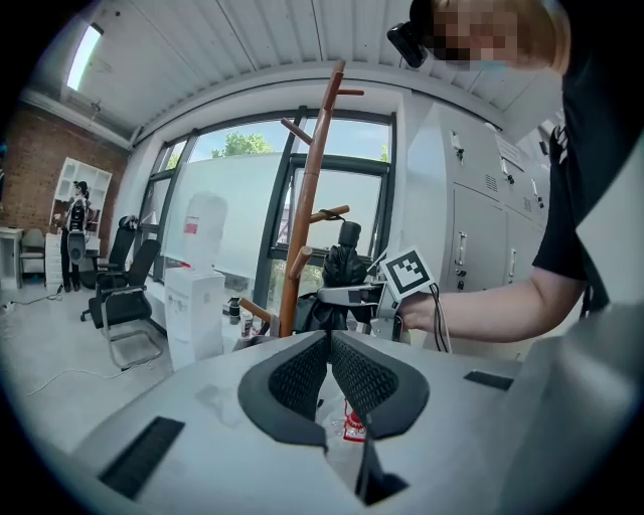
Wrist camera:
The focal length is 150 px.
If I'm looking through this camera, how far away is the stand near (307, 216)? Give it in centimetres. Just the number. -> 28.2
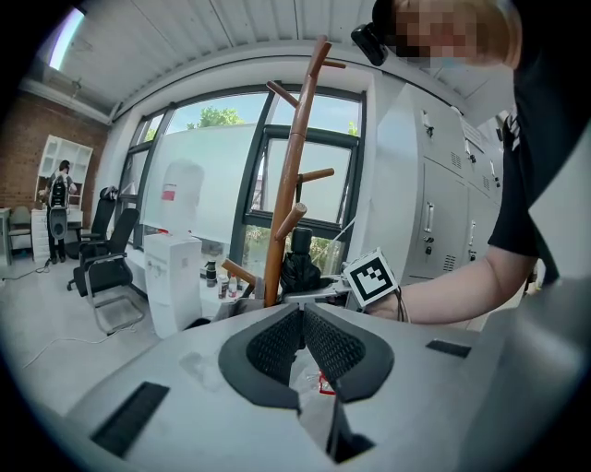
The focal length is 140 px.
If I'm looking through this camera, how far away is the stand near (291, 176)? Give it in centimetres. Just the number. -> 24.3
